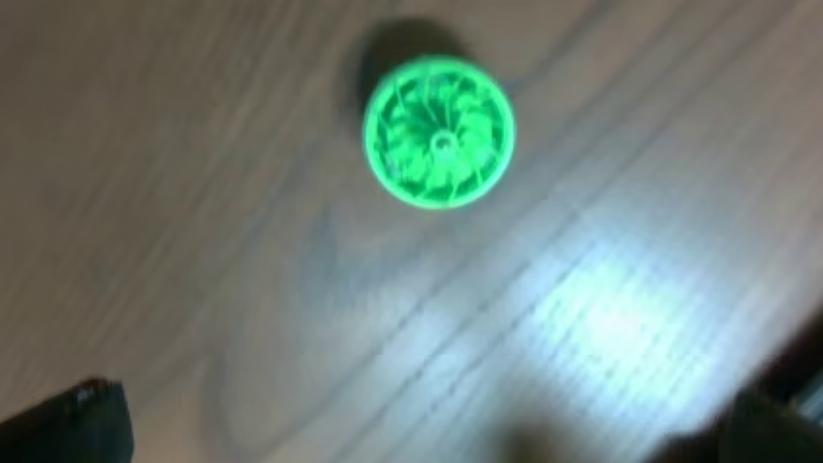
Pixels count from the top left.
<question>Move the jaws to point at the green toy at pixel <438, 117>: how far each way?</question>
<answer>right 0.6 cm; up 1.0 cm</answer>
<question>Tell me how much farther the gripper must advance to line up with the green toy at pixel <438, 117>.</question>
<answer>13.4 cm</answer>
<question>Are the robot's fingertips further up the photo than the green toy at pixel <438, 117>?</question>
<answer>no</answer>
